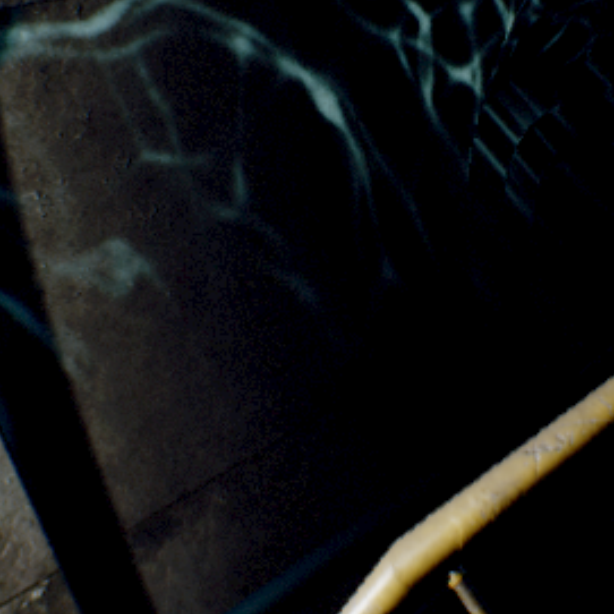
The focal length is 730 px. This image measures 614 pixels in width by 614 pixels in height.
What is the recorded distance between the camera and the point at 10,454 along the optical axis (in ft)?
11.1

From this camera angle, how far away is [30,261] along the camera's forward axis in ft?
11.6

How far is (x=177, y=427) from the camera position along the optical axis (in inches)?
151

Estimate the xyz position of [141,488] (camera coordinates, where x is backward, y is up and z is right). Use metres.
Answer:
(-3.74, -0.82, -0.75)

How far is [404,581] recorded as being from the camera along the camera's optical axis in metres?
0.65

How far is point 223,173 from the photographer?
3.85 m

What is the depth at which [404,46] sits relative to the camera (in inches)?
162

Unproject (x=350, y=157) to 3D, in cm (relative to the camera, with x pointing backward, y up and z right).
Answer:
(-419, 89, 27)

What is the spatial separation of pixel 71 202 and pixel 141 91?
612 mm

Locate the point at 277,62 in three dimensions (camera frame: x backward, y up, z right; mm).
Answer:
(-3757, 1308, -145)

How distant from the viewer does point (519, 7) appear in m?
4.52

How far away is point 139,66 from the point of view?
3405 mm

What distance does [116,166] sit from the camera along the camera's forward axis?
3.58 m

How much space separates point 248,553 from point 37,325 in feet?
4.81

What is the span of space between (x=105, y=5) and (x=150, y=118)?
581 millimetres
